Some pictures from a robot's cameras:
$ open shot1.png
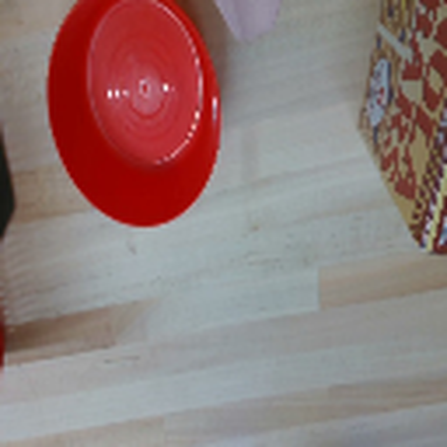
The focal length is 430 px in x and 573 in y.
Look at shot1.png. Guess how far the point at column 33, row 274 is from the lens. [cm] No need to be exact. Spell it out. Thirty-seven centimetres.
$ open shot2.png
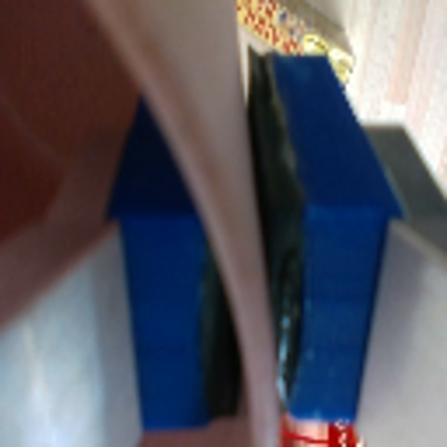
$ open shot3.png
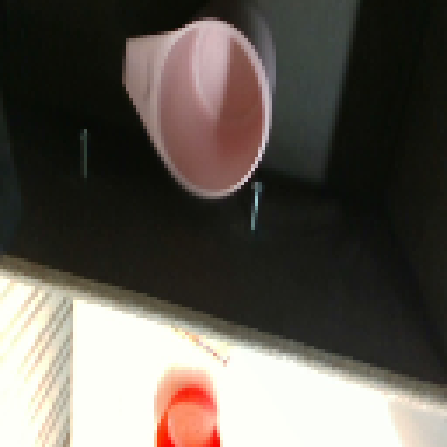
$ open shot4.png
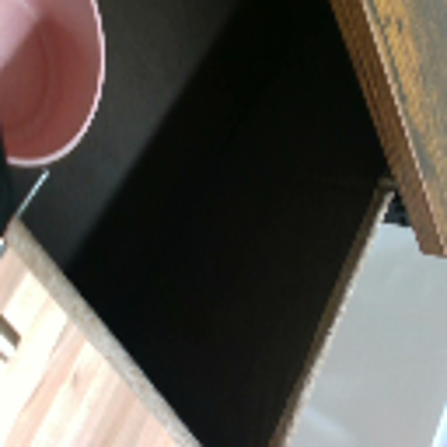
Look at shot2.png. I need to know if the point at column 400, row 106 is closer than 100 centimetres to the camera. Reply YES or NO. YES.
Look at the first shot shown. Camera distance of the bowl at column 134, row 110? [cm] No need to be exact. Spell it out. Thirty-two centimetres.
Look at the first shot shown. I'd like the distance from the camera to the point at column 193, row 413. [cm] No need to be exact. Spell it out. Forty-two centimetres.
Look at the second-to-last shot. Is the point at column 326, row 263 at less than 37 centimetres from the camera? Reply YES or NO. YES.
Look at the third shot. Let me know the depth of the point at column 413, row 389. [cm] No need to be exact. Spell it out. Twenty-two centimetres.
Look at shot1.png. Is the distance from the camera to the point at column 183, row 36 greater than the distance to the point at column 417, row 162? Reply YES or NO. YES.
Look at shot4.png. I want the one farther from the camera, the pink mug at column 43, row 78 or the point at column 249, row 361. The pink mug at column 43, row 78.
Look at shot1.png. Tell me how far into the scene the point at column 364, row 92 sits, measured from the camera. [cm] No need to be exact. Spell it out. Thirty-two centimetres.
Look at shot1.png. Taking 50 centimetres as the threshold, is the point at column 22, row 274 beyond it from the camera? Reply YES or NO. NO.
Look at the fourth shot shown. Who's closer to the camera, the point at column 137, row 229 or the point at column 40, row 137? The point at column 40, row 137.
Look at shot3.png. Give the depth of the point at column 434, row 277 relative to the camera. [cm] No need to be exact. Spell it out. Twenty-seven centimetres.
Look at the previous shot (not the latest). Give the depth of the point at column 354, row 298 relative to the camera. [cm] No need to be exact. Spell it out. Twenty-seven centimetres.
